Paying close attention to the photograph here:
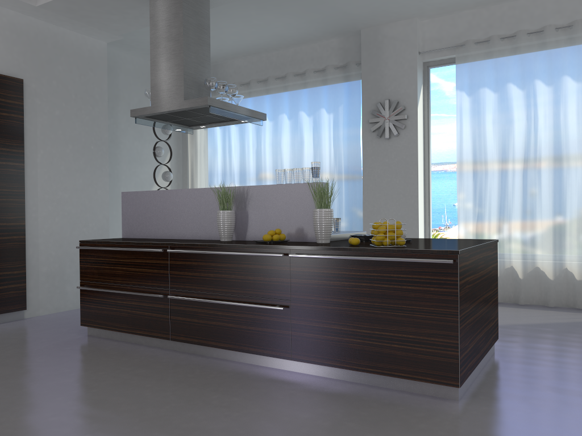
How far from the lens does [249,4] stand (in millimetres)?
5835

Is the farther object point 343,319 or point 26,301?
point 26,301

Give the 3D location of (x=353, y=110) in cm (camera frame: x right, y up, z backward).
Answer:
(84, 144, -677)

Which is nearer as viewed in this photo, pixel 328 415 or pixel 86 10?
pixel 328 415

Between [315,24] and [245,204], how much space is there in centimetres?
342

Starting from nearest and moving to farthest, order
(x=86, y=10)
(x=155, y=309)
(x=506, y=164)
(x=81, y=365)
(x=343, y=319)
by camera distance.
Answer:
(x=343, y=319) → (x=81, y=365) → (x=155, y=309) → (x=86, y=10) → (x=506, y=164)

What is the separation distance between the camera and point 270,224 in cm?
398

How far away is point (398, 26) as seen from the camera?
6387 mm

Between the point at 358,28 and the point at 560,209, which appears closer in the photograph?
the point at 560,209

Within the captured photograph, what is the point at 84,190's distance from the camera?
5.92 m

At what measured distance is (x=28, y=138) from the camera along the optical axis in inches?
210

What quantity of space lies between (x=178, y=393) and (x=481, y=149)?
4563 millimetres

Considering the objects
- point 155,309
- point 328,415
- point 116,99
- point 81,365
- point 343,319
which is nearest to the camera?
point 328,415

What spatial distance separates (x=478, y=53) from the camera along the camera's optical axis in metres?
5.97

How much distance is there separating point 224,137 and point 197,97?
3257 millimetres

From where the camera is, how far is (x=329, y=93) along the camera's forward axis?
695 cm

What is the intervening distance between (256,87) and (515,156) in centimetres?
382

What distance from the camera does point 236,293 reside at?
141 inches

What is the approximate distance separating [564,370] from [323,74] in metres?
4.98

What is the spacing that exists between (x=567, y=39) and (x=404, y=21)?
1.87 m

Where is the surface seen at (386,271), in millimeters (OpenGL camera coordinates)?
(568, -315, -2991)

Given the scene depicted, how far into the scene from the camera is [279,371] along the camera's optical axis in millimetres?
3406

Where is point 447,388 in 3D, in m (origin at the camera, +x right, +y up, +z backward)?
(0.89, -0.97, -2.87)
